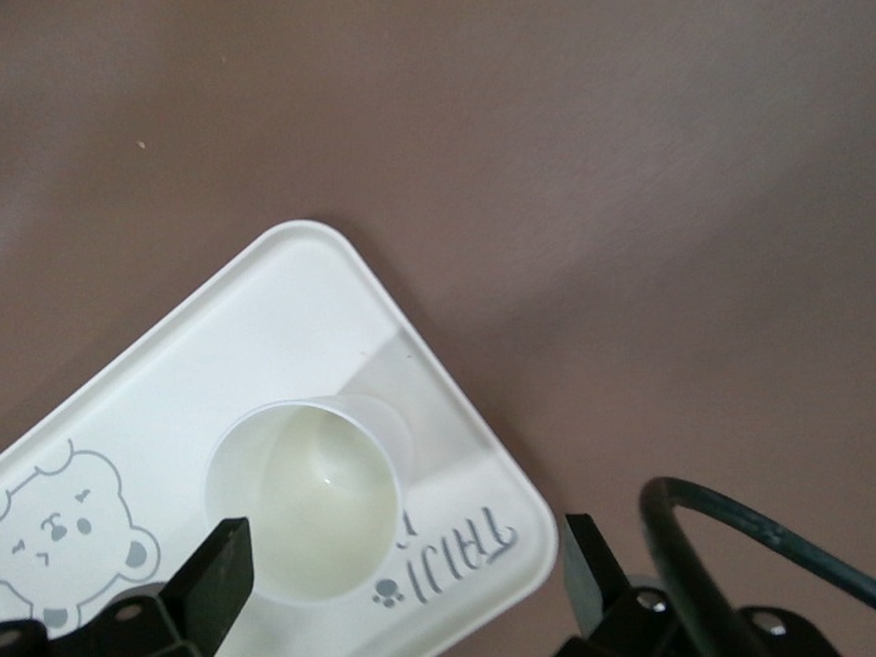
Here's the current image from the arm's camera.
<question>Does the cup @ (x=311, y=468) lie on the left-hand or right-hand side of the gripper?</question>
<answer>Left.</answer>
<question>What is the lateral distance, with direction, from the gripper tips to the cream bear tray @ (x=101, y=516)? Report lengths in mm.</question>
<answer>179 mm to the left.</answer>
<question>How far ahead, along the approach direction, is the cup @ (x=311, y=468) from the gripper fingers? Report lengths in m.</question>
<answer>0.103 m.</answer>
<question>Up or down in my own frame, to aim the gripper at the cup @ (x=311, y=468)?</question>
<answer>Down.</answer>
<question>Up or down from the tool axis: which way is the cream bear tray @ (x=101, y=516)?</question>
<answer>Down.</answer>
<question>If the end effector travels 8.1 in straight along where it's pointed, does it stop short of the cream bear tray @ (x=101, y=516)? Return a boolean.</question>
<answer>False</answer>
